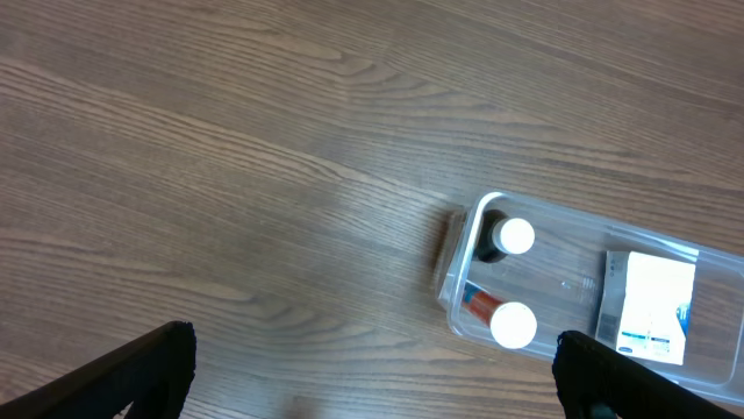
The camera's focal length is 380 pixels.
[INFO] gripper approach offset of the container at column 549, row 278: 28 cm
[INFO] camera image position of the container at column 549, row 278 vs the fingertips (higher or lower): higher
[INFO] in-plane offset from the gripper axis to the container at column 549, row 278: right by 20 cm, down by 19 cm
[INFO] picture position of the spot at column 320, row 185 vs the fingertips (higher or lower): higher
